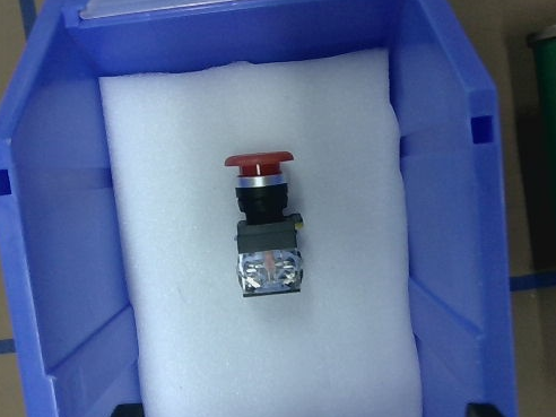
> Measure point <266, 249> to point <209, 390>, straight line. Answer in centimeters.
11
> I'm trying to figure out how much farther back point <116, 260> is than point <434, 66>. Any idea, in centimeters?
7
> does the camera sit more than 80 cm from point <209, 390>
Return a boolean.
false
> For this image, determine the depth of point <107, 278>. Answer in centimeters.
29
> Please report the distance between the lens and point <378, 397>. Answer in centimeters.
32
> So how far is point <116, 260> from point <217, 199>, in centimeters?
7
